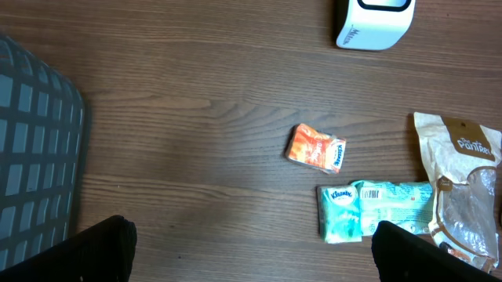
- To set a cup down as far from the teal packet near [337, 198] as possible, which side of the image should it go on, left or right?
- left
- To slide the white scanner near [373, 27] toward the centre of the photo, which side of it should you push on, left or right?
- right
